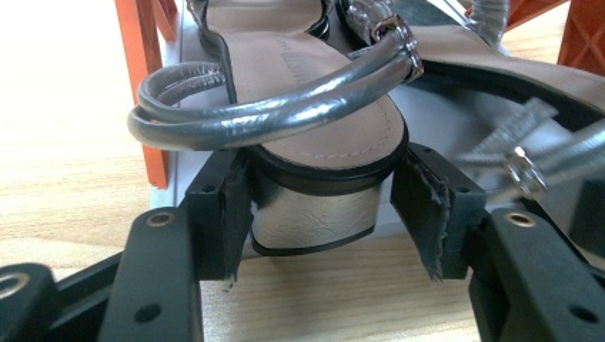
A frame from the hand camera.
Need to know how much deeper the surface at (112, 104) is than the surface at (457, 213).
approx. 96 millimetres
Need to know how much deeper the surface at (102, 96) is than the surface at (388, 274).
approx. 42 millimetres
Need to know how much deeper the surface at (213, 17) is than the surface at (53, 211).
approx. 59 millimetres
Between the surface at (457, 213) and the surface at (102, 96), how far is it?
approx. 187 millimetres
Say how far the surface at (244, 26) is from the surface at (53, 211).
approx. 139 millimetres
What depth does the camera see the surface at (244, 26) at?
approx. 187 millimetres
